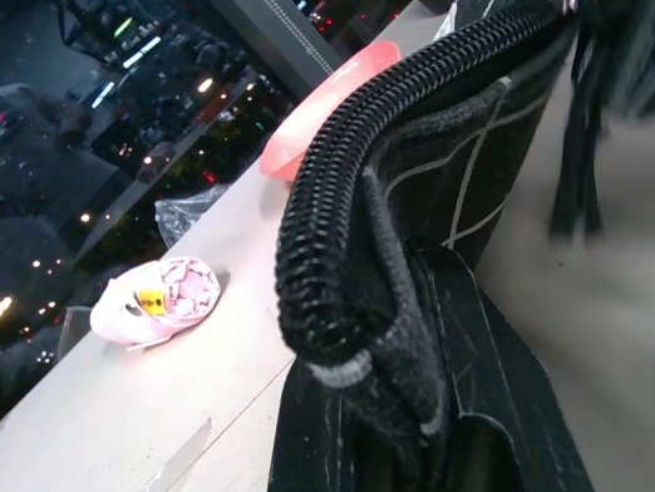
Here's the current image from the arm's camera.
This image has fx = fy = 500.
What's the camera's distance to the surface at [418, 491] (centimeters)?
Roughly 6.3 centimeters.
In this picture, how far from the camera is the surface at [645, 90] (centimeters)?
Roughly 8.5 centimeters.
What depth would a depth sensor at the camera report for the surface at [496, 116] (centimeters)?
Roughly 8.4 centimeters.
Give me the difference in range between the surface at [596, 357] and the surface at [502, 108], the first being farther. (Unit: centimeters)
Roughly 4.2 centimeters.
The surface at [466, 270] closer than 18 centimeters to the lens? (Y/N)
Y.
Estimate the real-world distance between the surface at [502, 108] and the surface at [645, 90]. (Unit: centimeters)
Roughly 2.7 centimeters.
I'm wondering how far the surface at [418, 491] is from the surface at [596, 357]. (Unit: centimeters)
Roughly 8.6 centimeters.
